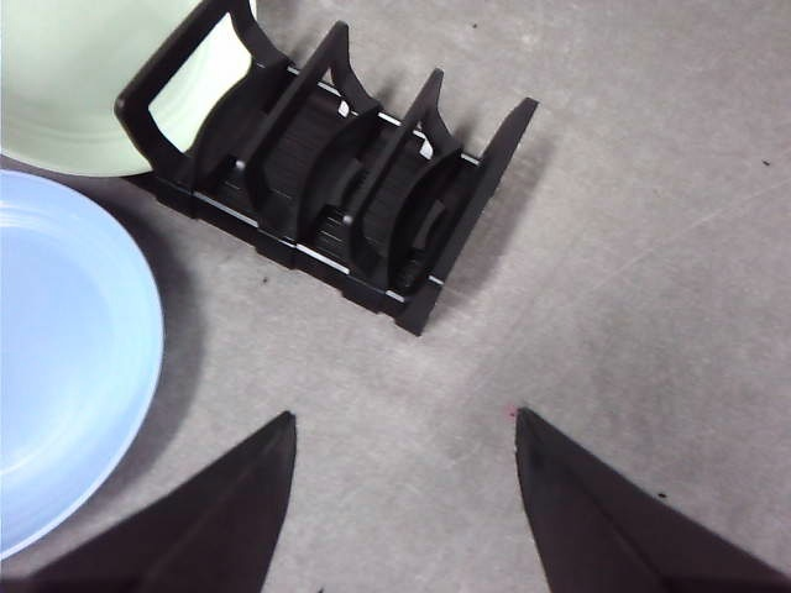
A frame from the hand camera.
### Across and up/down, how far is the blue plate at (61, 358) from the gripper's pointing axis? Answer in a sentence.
Go 176 mm left and 61 mm down.

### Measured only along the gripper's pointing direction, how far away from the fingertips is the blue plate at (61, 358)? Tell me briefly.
150 mm in the pointing direction.

